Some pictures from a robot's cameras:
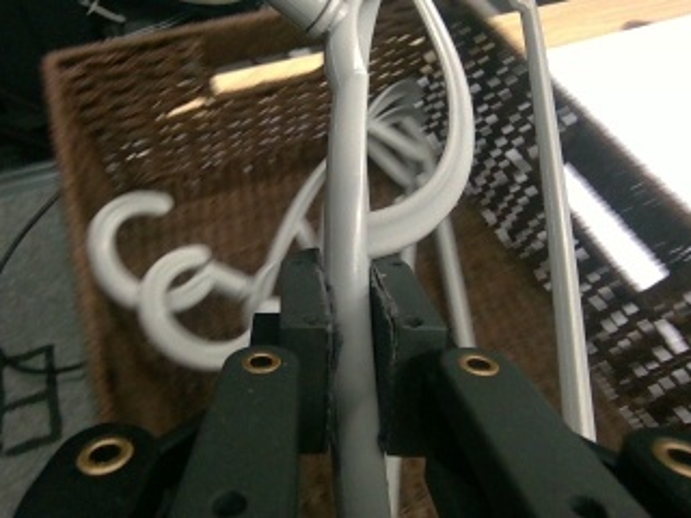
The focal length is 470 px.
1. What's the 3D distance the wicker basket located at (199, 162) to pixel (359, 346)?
0.293 meters
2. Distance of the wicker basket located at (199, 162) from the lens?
0.344 meters
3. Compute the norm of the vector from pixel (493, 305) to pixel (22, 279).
1.106 meters
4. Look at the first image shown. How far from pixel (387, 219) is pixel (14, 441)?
1.053 meters
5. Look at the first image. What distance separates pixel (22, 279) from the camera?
1.026 meters
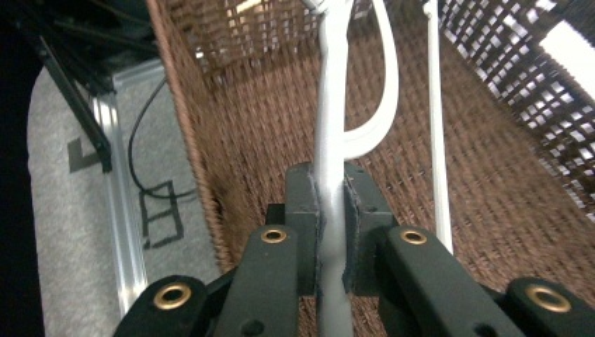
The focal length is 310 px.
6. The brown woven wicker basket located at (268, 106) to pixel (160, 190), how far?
0.860 meters
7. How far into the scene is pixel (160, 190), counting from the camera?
1.029 meters
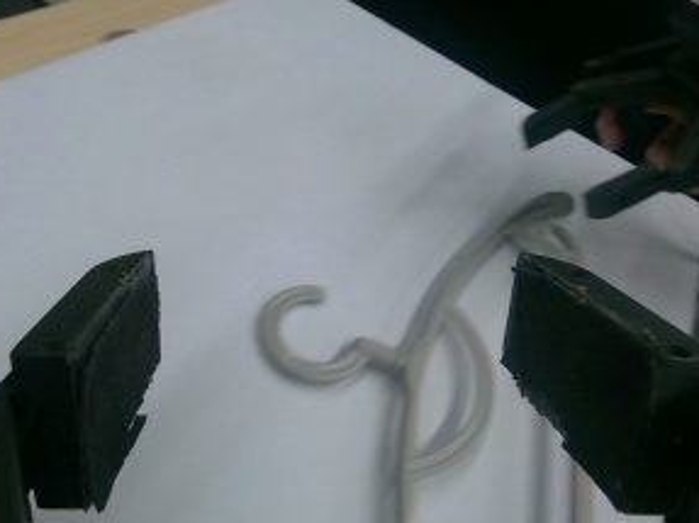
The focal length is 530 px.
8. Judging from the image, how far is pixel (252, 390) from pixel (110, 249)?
0.120 meters
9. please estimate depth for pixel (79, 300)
0.074 meters
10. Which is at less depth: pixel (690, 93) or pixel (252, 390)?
pixel (252, 390)
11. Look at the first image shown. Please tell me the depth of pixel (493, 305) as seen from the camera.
0.323 meters
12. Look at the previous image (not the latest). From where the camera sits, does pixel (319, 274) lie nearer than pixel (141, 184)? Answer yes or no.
yes
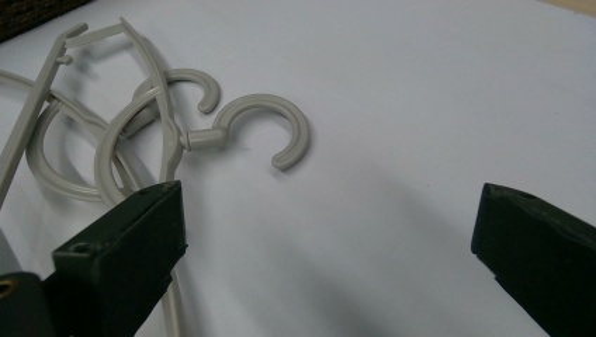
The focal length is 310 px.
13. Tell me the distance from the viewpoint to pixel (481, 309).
0.150 meters
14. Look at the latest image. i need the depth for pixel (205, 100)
0.235 meters
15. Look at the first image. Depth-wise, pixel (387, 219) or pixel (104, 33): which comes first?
pixel (387, 219)
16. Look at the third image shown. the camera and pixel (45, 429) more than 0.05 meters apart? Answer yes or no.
yes
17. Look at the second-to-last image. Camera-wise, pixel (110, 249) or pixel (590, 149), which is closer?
pixel (110, 249)
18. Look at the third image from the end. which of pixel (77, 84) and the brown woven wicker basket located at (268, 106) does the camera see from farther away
pixel (77, 84)
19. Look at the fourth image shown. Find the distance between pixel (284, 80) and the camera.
0.247 meters
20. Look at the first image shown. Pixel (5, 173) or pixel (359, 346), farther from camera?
pixel (5, 173)
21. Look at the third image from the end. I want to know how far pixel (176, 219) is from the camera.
0.987 meters
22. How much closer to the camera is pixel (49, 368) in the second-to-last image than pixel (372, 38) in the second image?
0.254 meters
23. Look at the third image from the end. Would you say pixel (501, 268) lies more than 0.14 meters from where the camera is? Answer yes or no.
yes
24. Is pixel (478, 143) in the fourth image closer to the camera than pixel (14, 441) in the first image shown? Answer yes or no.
yes
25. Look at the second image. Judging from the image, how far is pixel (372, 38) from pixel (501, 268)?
0.242 meters
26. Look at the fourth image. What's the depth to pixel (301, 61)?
0.260 meters
